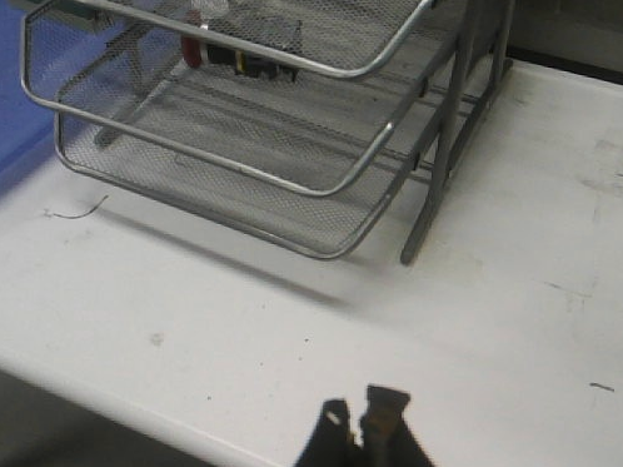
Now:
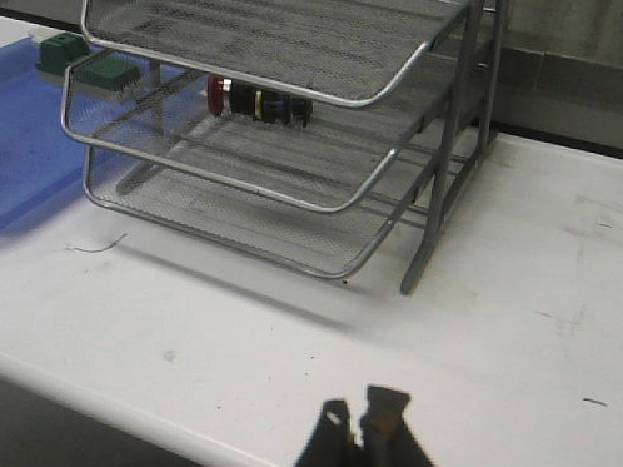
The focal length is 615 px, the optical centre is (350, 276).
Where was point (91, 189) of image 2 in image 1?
[65, 150]
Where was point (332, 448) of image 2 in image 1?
on the gripper
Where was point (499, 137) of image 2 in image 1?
[515, 65]
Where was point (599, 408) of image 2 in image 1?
[607, 394]
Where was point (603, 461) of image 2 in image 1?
[607, 456]
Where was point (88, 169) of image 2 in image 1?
[58, 130]
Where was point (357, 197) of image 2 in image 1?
[349, 178]
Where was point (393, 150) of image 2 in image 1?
[390, 124]
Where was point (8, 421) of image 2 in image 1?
hidden
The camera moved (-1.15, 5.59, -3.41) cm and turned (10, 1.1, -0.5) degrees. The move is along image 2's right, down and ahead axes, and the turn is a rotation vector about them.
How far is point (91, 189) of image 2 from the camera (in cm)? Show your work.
In image 1: (65, 150)
Lens distortion: small
With the camera's turn undone = (65, 150) rotated by (-10, -1.1, 0.5) degrees = (57, 256)
Parallax in y = 256 − 189 = 67 px
Pixels from centre = 256 − 276 = -20 px
Depth = (focal length × move down − pixels from centre × move ahead) ÷ parallax = (615 × 5.59 − (-20) × (-3.41)) ÷ 67 = (3437.85 − 68.2) ÷ 67 = 3369.65 ÷ 67 = 50.3 cm
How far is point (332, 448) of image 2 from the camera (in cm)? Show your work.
In image 1: it moves with the camera, so can't triangulate
Estimated depth ≈ 9.2 cm
